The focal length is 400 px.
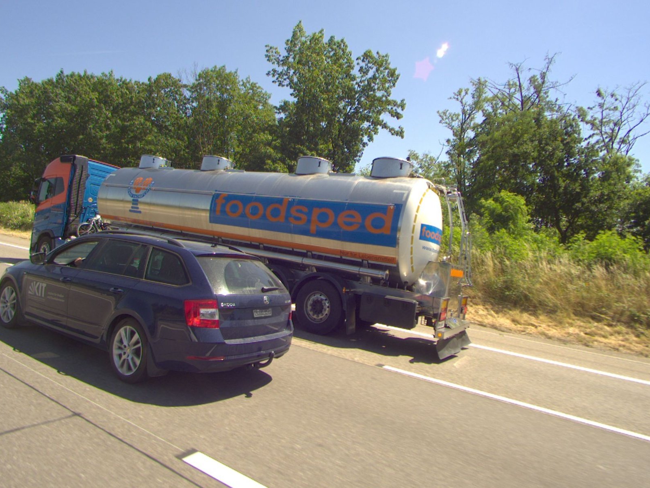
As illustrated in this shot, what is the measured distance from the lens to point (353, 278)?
8516 millimetres

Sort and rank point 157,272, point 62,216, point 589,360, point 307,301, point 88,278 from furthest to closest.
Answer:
1. point 62,216
2. point 589,360
3. point 88,278
4. point 157,272
5. point 307,301

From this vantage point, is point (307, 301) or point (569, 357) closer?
point (307, 301)

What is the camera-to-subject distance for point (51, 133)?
44.6 m

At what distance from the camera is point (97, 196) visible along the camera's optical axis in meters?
12.7

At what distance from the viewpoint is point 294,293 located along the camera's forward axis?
3.31m

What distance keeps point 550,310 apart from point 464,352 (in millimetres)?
6948

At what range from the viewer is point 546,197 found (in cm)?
2338

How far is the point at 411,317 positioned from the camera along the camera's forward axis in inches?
273

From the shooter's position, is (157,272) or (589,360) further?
(589,360)

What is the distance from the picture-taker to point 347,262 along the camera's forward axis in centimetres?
850

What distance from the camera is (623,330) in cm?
1193

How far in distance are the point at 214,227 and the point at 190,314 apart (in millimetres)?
6447

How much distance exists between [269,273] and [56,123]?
50.2m

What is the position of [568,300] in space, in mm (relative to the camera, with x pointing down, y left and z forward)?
(1797, -7980, 13319)

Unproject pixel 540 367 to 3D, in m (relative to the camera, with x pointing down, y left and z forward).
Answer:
(2.26, -4.07, 7.63)

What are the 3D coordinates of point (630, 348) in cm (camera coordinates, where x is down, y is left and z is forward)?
(272, -821, 1089)

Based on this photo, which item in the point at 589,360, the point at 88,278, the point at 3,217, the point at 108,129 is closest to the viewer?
the point at 88,278

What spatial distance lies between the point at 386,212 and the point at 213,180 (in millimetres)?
4855

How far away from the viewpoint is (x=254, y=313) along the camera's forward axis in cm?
328

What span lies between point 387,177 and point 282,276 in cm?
524

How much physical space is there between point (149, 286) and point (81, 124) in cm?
4867

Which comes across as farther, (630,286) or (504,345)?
(630,286)
